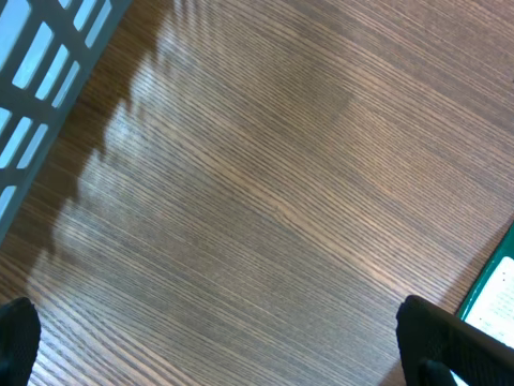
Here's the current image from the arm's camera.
**do i go right to grab the green package?**
Yep

**0.05 metres forward along the gripper axis — would that still leave it short of the green package?**
Yep

